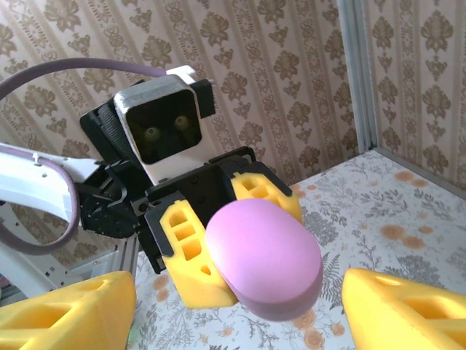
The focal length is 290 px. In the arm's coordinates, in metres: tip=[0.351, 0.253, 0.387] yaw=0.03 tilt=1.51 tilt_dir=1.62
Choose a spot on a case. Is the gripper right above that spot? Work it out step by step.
Case: pixel (266, 255)
Where the gripper would land: below the image
Error right in the image ≈ 0.009 m
Error up in the image ≈ 0.022 m
Image right, in the arm's axes = (cos(yaw), sin(yaw)) = (cos(0.03), sin(0.03)) = (1.000, 0.030)
Image up, in the arm's axes = (-sin(yaw), cos(yaw)) = (-0.030, 1.000)
Move = error right · image right + error up · image up = 0.009 · (1.000, 0.030) + 0.022 · (-0.030, 1.000) = (0.008, 0.022) m
New position = tip + move = (0.351, 0.253) + (0.008, 0.022) = (0.359, 0.275) m
Distance to move = √(0.008² + 0.022²) = 0.023 m
Lined up (within 0.02 m)? 0.023 ≥ 0.02, so no
